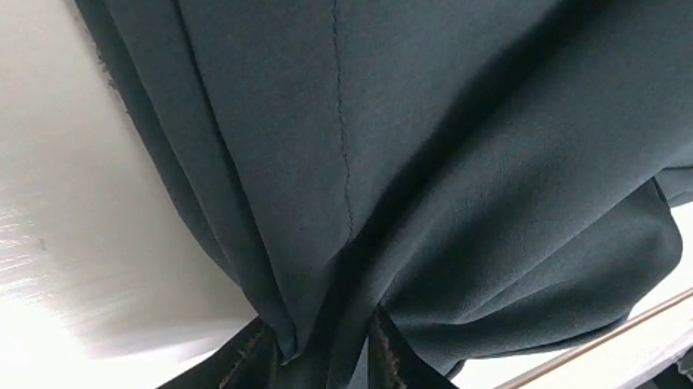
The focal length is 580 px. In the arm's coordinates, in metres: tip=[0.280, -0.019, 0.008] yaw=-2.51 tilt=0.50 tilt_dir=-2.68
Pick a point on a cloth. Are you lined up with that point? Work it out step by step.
Cloth: at (462, 112)
Spot straight below the gripper: (320, 314)
Error right in the picture ≈ 0.032 m
Error up in the picture ≈ 0.057 m
Picture right, in the arm's axes = (cos(yaw), sin(yaw)) = (cos(-2.51), sin(-2.51)) = (-0.807, -0.590)
Picture up, in the arm's axes = (-sin(yaw), cos(yaw)) = (0.590, -0.807)
Move = error right × picture right + error up × picture up = 0.032 × (-0.807, -0.590) + 0.057 × (0.590, -0.807) = (0.008, -0.065) m
New position = tip + move = (0.280, -0.019) + (0.008, -0.065) = (0.288, -0.084) m
Distance to move = √(0.008² + (-0.065)²) = 0.065 m
Lined up (within 0.02 m)? 0.065 ≥ 0.02, so no
